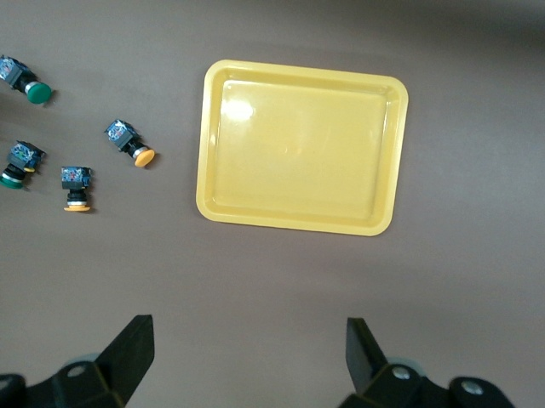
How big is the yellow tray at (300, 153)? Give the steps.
True span ≈ 33.6 cm
Opposite edges: (201, 138), (400, 157)
Span in the image = √((400 − 201)² + (157 − 138)²) = 200 px
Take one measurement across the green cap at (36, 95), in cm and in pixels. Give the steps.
True span ≈ 3.7 cm
Opposite edges: (30, 102), (47, 85)
Span in the image = √((47 − 30)² + (102 − 85)²) = 24 px
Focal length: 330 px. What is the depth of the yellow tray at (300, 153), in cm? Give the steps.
Depth = focal length × true span ÷ span in the image = 330 × 33.6 ÷ 200 = 55.4 cm
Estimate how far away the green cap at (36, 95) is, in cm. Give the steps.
Depth = focal length × true span ÷ span in the image = 330 × 3.7 ÷ 24 = 50.9 cm
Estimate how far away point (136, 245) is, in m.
0.594
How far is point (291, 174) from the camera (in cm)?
57.7
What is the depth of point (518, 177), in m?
0.577
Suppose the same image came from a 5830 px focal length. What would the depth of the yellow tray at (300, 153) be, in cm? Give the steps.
Depth = focal length × true span ÷ span in the image = 5830 × 33.6 ÷ 200 = 979.4 cm
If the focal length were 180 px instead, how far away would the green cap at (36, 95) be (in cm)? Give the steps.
Depth = focal length × true span ÷ span in the image = 180 × 3.7 ÷ 24 = 27.8 cm
